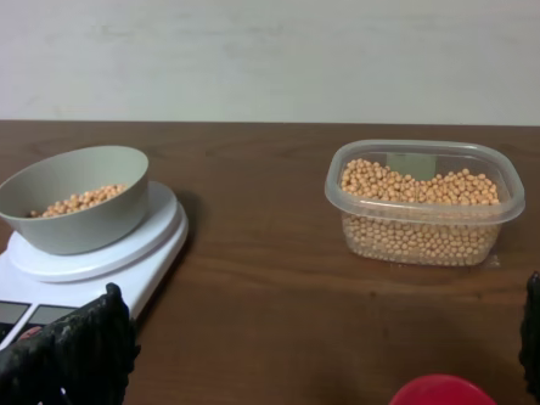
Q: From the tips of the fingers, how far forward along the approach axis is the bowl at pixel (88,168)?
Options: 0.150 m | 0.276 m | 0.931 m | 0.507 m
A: 0.276 m
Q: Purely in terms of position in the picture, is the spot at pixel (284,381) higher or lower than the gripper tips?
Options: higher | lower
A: lower
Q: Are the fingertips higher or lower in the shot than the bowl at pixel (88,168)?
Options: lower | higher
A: lower
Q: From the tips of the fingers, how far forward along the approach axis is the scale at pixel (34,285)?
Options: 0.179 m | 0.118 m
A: 0.179 m
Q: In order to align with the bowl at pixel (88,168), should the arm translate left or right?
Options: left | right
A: left
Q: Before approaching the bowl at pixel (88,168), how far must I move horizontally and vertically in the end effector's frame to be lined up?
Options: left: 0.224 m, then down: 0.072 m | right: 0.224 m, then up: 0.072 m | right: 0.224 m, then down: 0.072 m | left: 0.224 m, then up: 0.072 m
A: left: 0.224 m, then down: 0.072 m
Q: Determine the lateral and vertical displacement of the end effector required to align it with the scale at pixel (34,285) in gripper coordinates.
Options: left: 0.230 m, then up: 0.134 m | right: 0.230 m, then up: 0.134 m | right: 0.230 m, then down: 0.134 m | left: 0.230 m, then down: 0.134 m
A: left: 0.230 m, then down: 0.134 m
